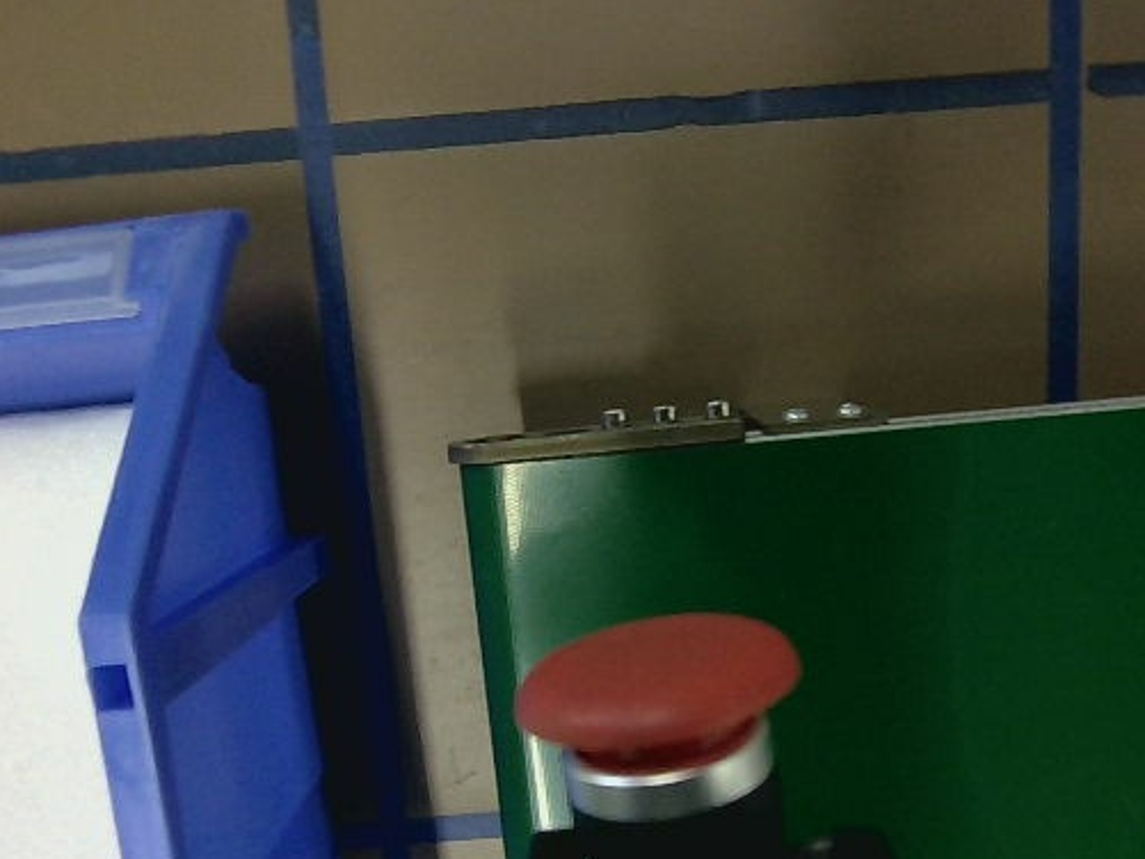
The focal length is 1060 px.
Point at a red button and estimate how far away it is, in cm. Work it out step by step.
Location: (659, 691)
Endpoints: (516, 712), (797, 674)
Size in the image = √((797 − 516)² + (712 − 674)²) = 284 px
Physical size ≈ 4.2 cm
Distance from the camera = focal length × physical size / size in the image = 1060 × 4.2 / 284 = 15.7 cm
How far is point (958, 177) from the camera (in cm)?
34.2
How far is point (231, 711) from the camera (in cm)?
29.5
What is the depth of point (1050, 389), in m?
0.354
